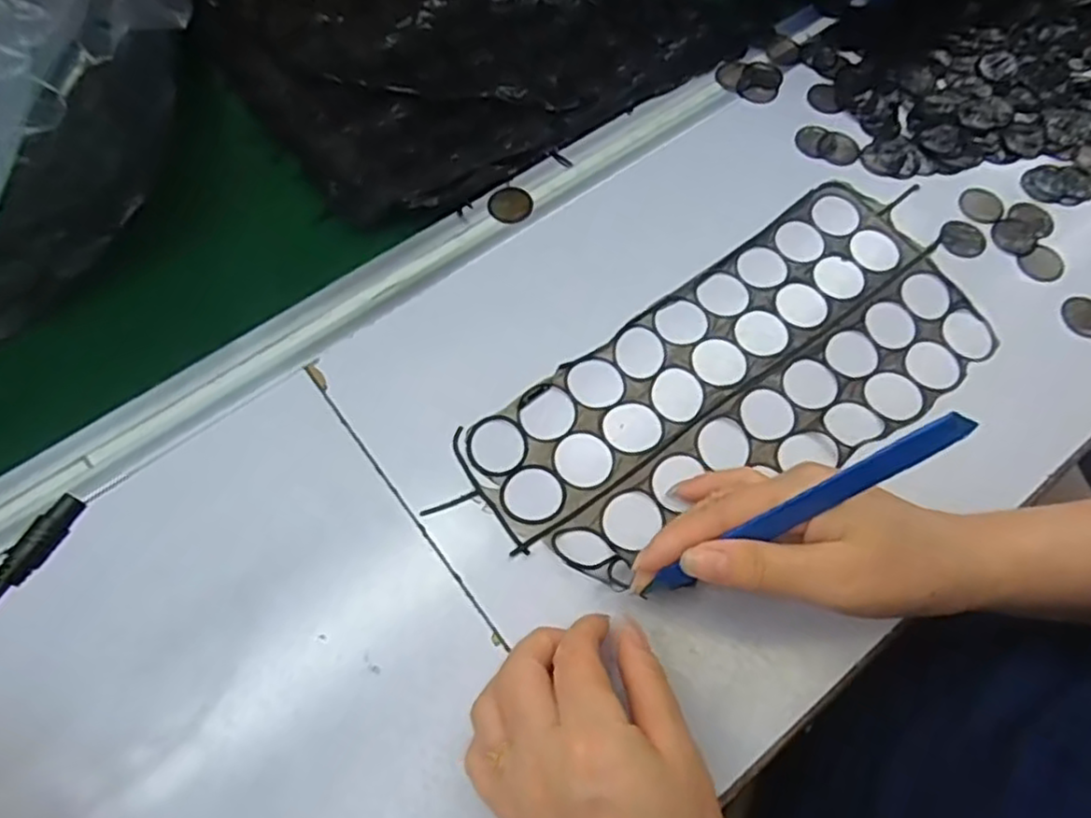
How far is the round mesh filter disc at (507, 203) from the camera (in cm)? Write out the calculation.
Opposite edges: (486, 205), (534, 205)
True span ≈ 3.0 cm
Span in the image = 534 - 486 = 48 px
Focal length ≈ 700 px
Distance = focal length × true span / span in the image = 700 × 3.0 / 48 = 43.8 cm
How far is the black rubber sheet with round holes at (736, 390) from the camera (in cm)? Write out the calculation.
Opposite edges: (430, 515), (915, 187)
True span ≈ 32.8 cm
Span in the image = √((915 - 430)² + (515 - 187)²) = 585 px
Distance = focal length × true span / span in the image = 700 × 32.8 / 585 = 39.2 cm
